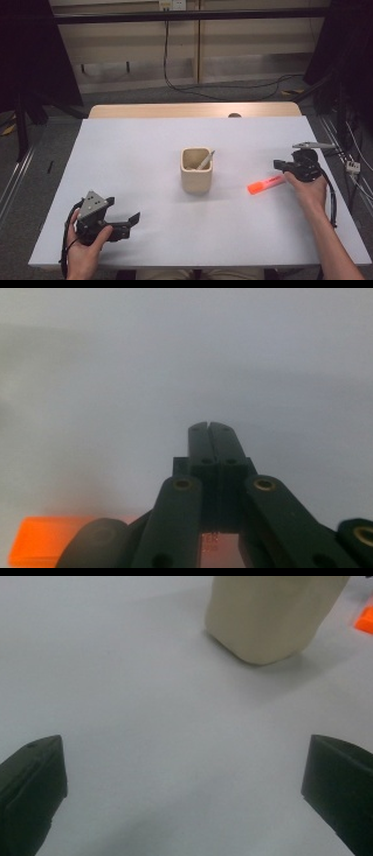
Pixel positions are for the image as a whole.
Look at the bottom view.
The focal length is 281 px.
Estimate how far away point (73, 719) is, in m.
0.180
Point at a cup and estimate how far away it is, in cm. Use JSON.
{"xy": [270, 615], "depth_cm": 20.2}
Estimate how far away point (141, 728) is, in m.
0.182
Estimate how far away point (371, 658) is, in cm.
27.7
